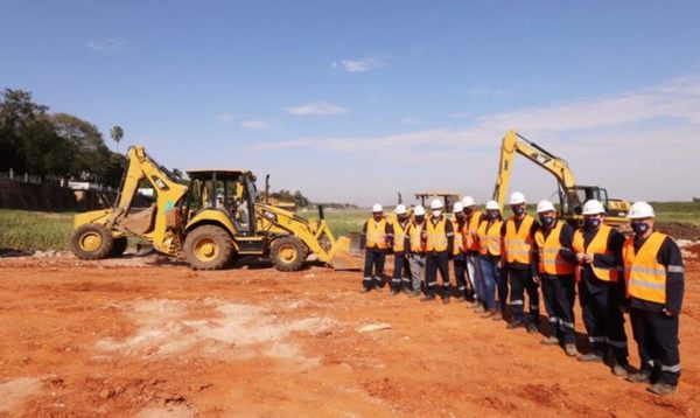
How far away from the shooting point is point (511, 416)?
426cm

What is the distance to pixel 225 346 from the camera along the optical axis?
5.98 meters

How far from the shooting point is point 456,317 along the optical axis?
7.79 meters

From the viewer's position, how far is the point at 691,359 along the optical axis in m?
5.88

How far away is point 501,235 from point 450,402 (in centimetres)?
342

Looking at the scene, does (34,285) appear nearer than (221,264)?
Yes

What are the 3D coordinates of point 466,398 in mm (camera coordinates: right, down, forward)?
(1015, 1657, 4594)

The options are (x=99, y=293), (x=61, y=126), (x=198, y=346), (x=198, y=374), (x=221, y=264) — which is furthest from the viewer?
(x=61, y=126)

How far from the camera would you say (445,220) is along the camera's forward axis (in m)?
8.70

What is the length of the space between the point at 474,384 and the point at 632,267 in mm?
1860

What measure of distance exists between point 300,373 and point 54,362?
8.30 ft

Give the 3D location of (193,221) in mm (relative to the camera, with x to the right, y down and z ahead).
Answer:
(-3585, 280, 12008)

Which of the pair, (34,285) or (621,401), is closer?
(621,401)

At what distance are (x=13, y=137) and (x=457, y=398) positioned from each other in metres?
56.1

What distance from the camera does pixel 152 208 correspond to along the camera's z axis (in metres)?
12.9

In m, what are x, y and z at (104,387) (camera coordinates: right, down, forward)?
(-2.17, 1.57, 4.64)

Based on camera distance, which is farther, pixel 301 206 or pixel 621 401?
pixel 301 206

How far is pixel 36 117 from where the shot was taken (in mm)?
62281

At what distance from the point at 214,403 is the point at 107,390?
3.18 ft

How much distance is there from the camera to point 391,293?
9.38 metres

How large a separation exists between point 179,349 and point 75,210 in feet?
176

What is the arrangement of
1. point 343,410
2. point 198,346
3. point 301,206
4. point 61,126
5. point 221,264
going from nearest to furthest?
point 343,410
point 198,346
point 221,264
point 301,206
point 61,126

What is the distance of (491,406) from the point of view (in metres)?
4.45
